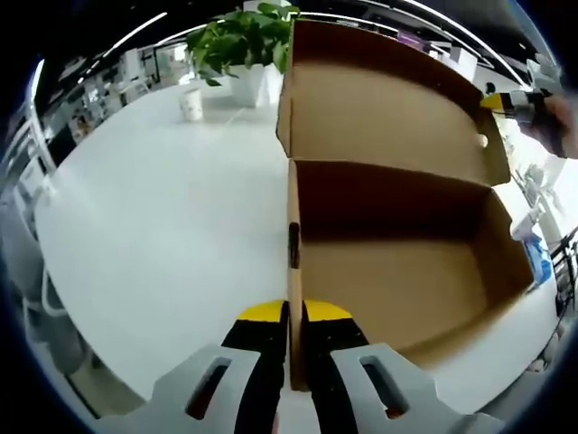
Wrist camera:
(1) how far away is the shoe box seen at (397, 271) from the camera in this shot
I need it in inches. Answer in a sentence.
Solution: The depth at the shoe box seen at (397, 271) is 7.2 in.
(2) What is the depth value of pixel (426, 195)? I need it in inches. Tell me briefly.
Solution: The depth at pixel (426, 195) is 6.7 in.
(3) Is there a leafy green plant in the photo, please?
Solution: Yes, there is.
(4) From where this photo was taken, how far away is pixel (396, 331)? I need it in inches. Answer in a sentence.
Solution: Relative to the camera, pixel (396, 331) sits at a depth of 5.7 in.
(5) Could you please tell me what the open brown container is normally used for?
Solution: It is normally used for storing or carrying things.
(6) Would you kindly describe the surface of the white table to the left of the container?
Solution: It looks smooth and plain, with no obvious pattern.
(7) How much distance separates the camera from the white desk seen at (153, 226)? I need it in inches. Answer in a sentence.
Solution: By my estimate, the white desk seen at (153, 226) is 8.0 in from the camera.
